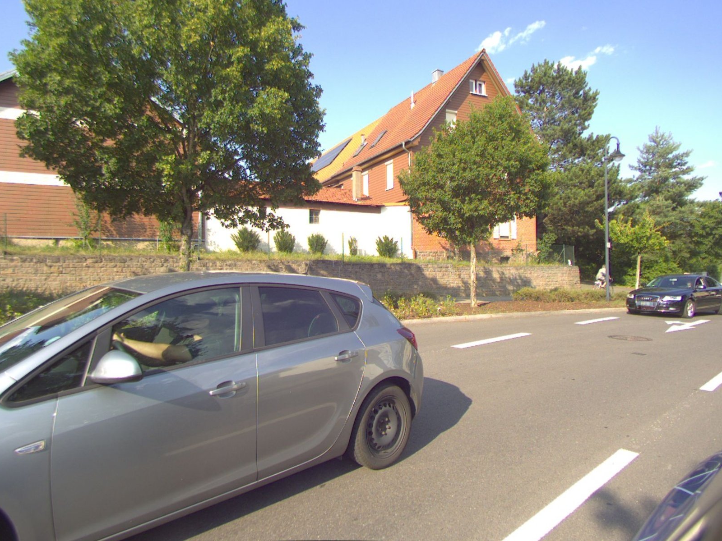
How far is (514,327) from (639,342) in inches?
110

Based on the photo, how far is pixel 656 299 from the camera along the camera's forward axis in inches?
624

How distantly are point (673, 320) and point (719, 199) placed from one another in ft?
74.6

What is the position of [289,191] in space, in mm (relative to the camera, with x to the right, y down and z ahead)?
(-1893, -1993, 11622)

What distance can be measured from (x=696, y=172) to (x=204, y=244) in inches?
1326

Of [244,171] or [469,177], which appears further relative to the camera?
[469,177]

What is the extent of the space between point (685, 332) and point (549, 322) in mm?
2912

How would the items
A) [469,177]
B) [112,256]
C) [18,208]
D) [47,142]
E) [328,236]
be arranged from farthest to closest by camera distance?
[328,236] → [18,208] → [112,256] → [469,177] → [47,142]

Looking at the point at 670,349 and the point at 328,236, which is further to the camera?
the point at 328,236

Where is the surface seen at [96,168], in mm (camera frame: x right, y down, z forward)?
(-5619, -2078, 9104)

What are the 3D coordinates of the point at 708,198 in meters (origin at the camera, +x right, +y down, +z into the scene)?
(24.54, -4.95, 33.60)

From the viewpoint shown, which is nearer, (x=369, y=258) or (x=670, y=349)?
(x=670, y=349)

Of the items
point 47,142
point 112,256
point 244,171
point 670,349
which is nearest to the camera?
point 47,142

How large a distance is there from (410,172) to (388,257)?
255 inches

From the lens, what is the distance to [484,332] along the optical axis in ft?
34.9

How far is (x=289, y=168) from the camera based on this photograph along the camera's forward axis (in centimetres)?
1243

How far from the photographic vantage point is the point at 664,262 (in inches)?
1344

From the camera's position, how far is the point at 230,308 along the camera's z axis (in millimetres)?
2782

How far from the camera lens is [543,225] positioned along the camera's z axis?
33.8m

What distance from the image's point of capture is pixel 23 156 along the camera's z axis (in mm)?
9326

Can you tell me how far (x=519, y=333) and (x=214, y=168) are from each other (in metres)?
8.11

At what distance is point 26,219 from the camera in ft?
57.8

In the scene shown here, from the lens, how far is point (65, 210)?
18.2 metres
